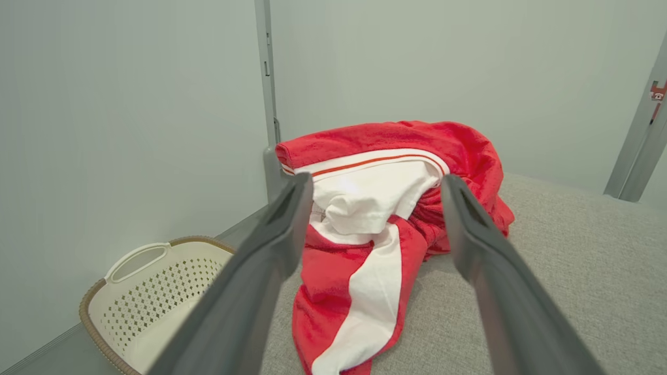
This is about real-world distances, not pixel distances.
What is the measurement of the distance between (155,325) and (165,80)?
473 mm

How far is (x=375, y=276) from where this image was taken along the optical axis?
239mm

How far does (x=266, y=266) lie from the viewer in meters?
0.08

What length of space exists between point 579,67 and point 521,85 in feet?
0.38

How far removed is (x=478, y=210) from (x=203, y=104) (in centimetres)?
66.4

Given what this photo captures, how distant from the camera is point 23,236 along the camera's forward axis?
1.585ft

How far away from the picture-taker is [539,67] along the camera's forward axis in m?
0.63

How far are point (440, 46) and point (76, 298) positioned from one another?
0.87 meters

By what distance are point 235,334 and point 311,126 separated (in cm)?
98.5

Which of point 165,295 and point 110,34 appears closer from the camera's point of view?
point 110,34

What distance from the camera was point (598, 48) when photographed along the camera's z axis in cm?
56.3

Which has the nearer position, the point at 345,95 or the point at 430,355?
the point at 430,355

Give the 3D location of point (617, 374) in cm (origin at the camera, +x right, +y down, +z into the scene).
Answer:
(20.1, 13.4, 20.7)

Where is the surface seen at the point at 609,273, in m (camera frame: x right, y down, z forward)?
(0.265, 0.084, 0.281)

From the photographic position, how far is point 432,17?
2.313 feet

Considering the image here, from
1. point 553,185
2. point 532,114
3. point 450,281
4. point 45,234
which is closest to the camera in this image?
point 450,281

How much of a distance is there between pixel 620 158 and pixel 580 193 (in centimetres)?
33.2

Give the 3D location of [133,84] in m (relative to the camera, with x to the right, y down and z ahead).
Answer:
(-0.326, -0.170, 0.538)

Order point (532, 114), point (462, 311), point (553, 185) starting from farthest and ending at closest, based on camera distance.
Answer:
point (532, 114), point (553, 185), point (462, 311)

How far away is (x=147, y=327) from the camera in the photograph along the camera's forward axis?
2.172ft

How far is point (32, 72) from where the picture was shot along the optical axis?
432 mm

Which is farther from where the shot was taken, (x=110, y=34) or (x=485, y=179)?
(x=110, y=34)

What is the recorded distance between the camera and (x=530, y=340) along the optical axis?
0.180 feet
